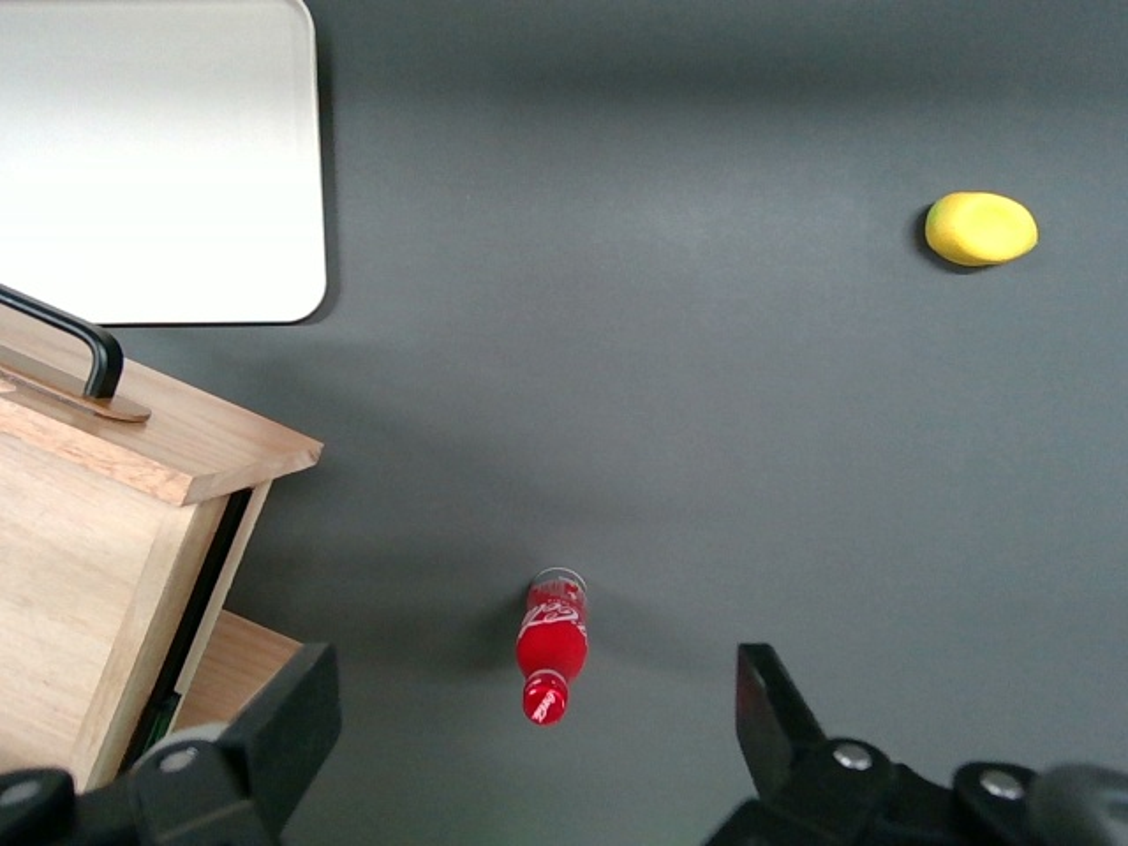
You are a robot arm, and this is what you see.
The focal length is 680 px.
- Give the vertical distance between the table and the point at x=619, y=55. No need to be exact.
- It's 0 centimetres up.
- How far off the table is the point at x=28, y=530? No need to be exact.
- It's 22 centimetres up.
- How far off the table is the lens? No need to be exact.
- It's 59 centimetres up.
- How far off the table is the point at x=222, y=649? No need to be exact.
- Its height is 5 centimetres.
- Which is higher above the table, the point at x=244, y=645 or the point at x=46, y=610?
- It's the point at x=46, y=610.
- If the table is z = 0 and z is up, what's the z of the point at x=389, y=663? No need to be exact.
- It's 0 centimetres up.
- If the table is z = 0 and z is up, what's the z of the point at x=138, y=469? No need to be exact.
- It's 31 centimetres up.
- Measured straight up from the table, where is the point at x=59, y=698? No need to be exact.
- Its height is 21 centimetres.
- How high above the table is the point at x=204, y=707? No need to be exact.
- It's 12 centimetres up.
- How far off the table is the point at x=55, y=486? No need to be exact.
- Its height is 22 centimetres.
